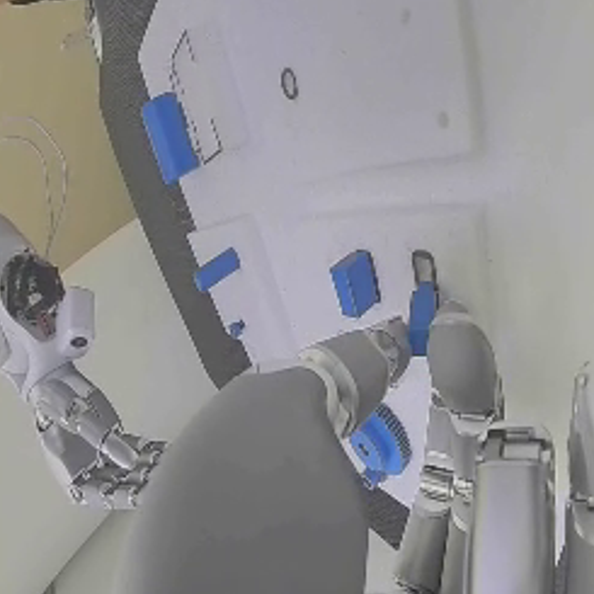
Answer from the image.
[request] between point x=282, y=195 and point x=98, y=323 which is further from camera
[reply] point x=98, y=323
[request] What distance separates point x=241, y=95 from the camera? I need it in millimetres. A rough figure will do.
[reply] 199 mm
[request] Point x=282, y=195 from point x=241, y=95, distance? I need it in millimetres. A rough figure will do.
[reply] 57 mm
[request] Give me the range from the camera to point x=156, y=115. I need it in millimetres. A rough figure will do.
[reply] 265 mm
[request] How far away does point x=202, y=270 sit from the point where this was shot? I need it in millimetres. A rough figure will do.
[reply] 260 mm
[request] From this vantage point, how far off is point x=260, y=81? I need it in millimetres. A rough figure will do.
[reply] 174 mm
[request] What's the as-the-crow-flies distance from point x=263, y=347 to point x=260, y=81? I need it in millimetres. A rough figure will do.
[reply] 214 mm
